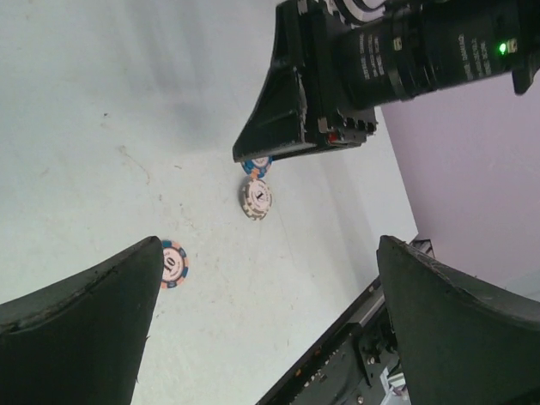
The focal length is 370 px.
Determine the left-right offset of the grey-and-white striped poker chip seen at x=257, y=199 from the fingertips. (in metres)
Left 0.016 metres.

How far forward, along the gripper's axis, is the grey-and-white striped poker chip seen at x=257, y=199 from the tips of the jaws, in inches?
Approximately 7.1 inches.

